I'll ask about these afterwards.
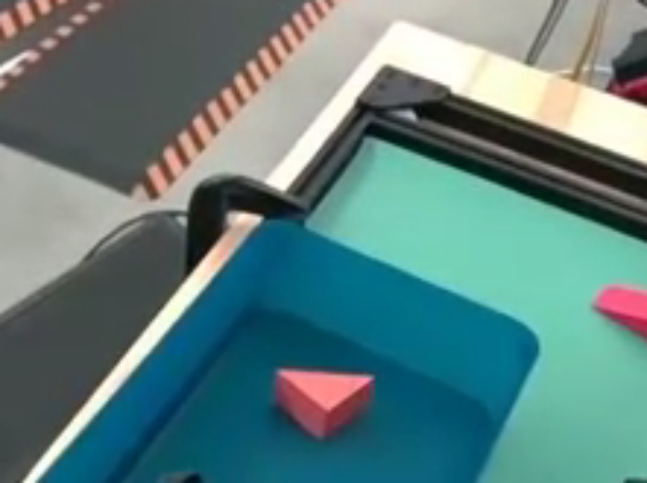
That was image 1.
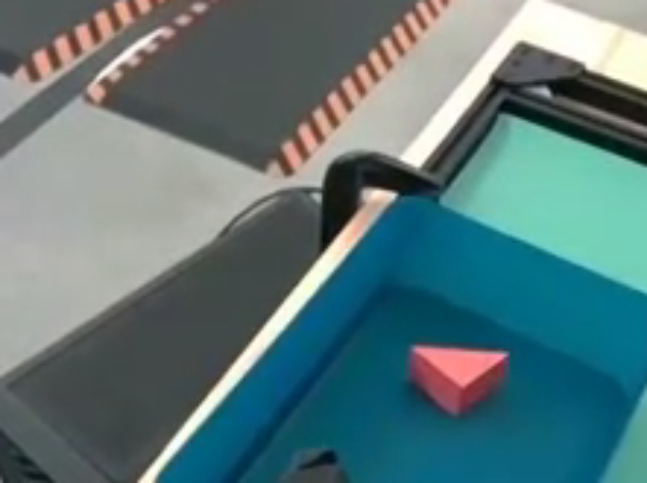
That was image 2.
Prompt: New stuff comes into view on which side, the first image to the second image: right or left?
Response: left

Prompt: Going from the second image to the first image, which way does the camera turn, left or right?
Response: right

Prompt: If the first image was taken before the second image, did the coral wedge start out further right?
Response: no

